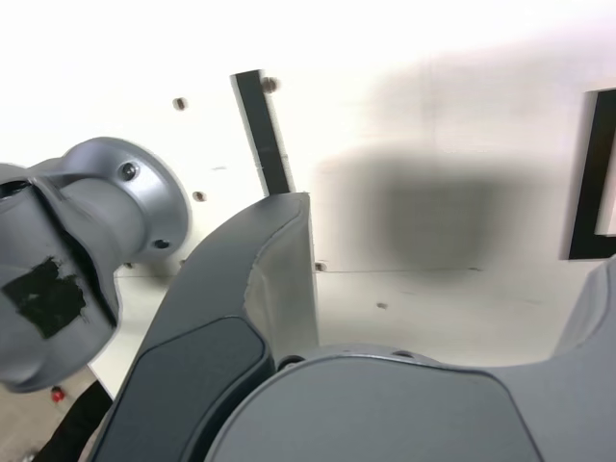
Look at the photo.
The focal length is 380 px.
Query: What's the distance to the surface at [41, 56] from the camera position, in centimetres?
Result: 24.8 centimetres
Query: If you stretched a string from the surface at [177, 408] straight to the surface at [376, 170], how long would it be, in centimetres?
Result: 20.2 centimetres
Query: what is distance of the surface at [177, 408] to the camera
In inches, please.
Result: 2.4 inches
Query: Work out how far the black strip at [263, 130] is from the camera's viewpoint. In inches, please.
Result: 9.5 inches
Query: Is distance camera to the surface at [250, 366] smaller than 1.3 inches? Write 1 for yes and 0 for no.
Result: 0
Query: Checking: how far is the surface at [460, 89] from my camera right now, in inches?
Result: 8.0 inches
